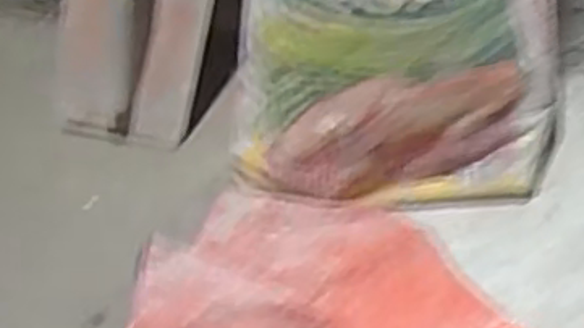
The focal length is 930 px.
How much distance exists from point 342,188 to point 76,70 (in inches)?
12.32

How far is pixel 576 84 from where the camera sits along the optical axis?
1.052m

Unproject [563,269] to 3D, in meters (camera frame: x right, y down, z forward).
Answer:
(0.270, 0.107, 0.912)

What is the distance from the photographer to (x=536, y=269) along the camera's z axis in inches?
35.95

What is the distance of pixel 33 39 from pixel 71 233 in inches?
9.48

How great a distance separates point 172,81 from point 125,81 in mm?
51

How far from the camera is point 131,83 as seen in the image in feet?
3.322

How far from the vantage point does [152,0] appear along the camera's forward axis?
0.938 m

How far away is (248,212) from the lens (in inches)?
38.30

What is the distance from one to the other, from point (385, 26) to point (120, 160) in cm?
37.3

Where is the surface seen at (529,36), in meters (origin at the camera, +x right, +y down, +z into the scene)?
(0.231, -0.124, 0.880)

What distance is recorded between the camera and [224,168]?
99.3 centimetres

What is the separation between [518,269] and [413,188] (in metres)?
0.136

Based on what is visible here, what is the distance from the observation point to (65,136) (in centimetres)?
106.2

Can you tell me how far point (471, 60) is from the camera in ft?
2.721

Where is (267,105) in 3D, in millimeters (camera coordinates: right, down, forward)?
(-23, -57, 920)

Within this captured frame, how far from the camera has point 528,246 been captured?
3.057 ft

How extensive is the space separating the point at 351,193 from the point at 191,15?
0.241 m
